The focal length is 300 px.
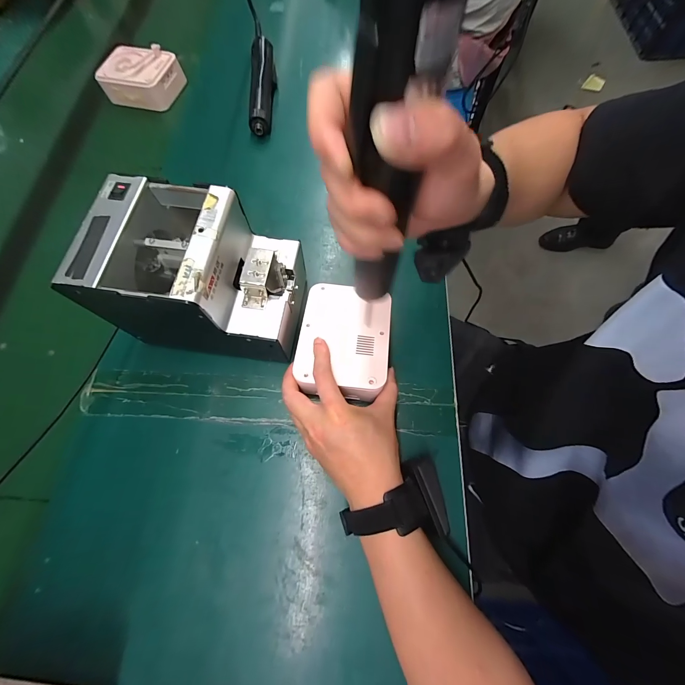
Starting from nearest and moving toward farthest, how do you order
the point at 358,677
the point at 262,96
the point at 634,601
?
the point at 634,601 → the point at 358,677 → the point at 262,96

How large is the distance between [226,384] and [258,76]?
51.2cm

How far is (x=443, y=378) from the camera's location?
370 millimetres

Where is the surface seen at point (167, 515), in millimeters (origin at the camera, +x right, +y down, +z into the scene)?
(-186, 184, 324)

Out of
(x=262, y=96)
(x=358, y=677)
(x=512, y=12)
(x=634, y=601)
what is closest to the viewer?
(x=634, y=601)

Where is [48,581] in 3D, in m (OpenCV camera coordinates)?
(-0.292, 0.237, 0.302)

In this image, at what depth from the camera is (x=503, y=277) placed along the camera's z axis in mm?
1285

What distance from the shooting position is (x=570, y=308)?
1246 mm

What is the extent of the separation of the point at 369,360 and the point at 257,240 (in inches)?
7.35

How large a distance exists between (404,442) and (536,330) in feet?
3.922

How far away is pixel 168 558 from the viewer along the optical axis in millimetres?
308

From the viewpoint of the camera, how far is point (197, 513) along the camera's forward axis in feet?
1.057

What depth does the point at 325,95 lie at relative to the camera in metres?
0.147

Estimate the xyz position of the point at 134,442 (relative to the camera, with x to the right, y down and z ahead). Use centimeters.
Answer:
(-24.0, 11.5, 35.2)

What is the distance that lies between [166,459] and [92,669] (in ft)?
0.596

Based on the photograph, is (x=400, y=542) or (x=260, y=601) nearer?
(x=400, y=542)

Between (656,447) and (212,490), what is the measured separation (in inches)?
14.98

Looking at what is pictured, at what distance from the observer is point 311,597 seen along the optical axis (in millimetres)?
296

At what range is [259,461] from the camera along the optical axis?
340 millimetres

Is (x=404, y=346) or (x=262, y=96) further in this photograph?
(x=262, y=96)

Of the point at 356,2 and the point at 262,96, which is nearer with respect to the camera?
the point at 262,96

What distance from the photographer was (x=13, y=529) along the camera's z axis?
324mm

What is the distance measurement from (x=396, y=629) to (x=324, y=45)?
1.059 meters
